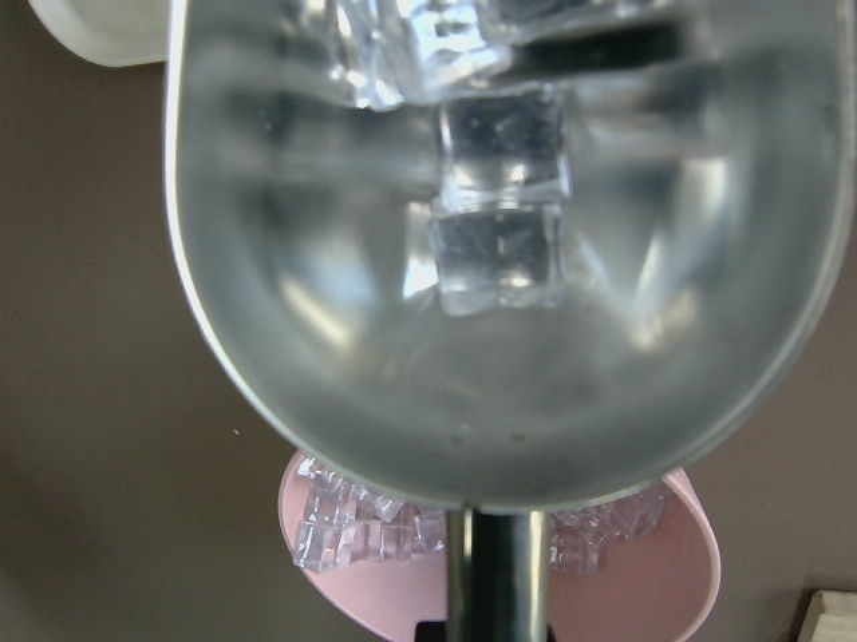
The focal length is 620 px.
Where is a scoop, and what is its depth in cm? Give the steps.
Location: (474, 395)
Endpoints: (197, 319), (817, 319)
Span in the image = 817 - 197 = 620 px
Actual span ≈ 9.9 cm
Depth = focal length * actual span / span in the image = 620 * 9.9 / 620 = 9.9 cm
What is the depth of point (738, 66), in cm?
10.3
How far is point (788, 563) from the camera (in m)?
0.38
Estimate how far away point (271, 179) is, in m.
0.10
